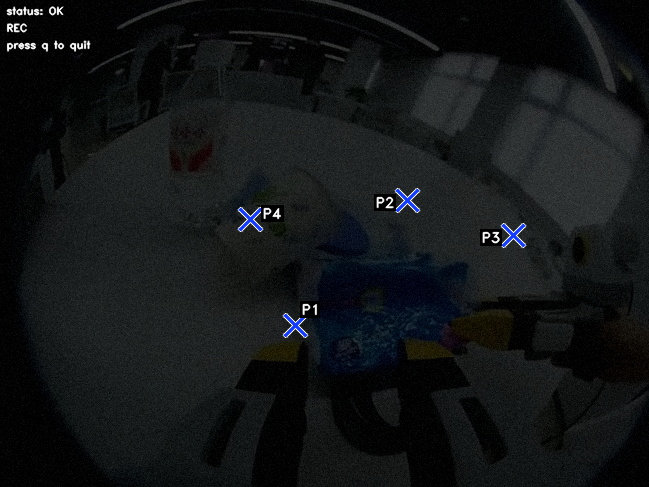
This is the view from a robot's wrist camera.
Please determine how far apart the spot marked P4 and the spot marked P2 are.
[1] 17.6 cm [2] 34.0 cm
2
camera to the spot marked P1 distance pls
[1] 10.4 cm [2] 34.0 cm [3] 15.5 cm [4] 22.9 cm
3
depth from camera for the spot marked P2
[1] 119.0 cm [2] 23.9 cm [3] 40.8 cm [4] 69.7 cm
3
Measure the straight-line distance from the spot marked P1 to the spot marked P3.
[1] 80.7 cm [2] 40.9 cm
1
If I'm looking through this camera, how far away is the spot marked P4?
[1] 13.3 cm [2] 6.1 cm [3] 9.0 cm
1
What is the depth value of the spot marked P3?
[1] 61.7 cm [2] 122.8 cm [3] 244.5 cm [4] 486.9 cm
1
